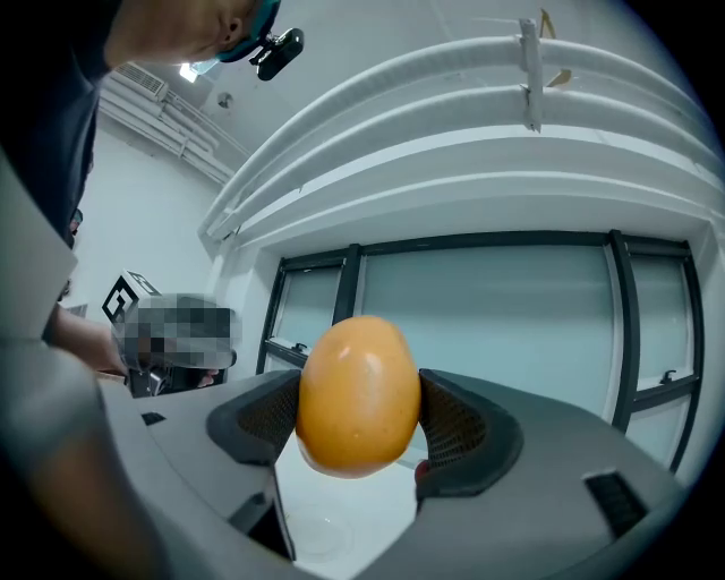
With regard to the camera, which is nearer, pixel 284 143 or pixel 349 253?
pixel 284 143

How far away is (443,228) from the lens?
88.4 cm

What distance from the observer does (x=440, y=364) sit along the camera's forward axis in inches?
32.79

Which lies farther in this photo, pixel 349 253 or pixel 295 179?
pixel 349 253

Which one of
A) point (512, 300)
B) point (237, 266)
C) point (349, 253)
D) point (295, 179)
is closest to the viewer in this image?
point (512, 300)

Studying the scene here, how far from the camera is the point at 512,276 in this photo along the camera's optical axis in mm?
750

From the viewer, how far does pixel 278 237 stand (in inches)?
54.52

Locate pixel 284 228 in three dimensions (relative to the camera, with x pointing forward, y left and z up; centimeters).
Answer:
(137.3, 67.2, 51.5)

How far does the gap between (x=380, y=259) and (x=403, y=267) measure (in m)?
0.196

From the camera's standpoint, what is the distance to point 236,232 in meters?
1.778

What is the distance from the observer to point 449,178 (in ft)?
2.389

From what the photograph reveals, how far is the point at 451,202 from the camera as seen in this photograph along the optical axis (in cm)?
68.0

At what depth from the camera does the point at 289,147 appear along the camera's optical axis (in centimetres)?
70.4

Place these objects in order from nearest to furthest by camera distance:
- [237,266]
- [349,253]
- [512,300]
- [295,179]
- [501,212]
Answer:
[501,212]
[512,300]
[295,179]
[349,253]
[237,266]

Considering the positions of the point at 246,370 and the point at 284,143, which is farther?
the point at 246,370

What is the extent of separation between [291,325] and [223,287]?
112.5cm

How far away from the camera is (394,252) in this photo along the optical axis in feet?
3.775

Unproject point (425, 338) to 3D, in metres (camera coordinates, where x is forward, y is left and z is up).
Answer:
(0.914, -0.357, -0.287)

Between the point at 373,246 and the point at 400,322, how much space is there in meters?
0.562

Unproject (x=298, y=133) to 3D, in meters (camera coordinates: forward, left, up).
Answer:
(0.614, 0.298, 0.724)

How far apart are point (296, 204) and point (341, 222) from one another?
19.24 inches

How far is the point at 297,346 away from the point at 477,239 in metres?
1.502

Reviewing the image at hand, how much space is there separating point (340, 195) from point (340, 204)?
69 millimetres
